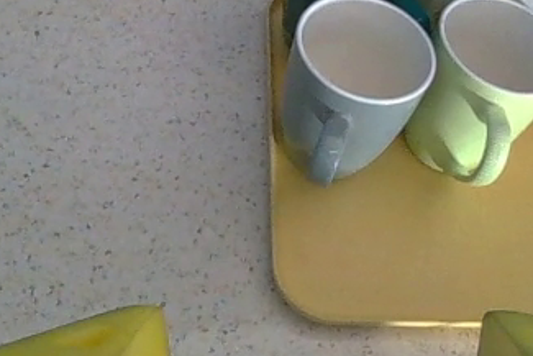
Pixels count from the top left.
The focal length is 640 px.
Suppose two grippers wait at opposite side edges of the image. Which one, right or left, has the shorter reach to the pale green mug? right
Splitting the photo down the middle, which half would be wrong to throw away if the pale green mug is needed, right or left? right
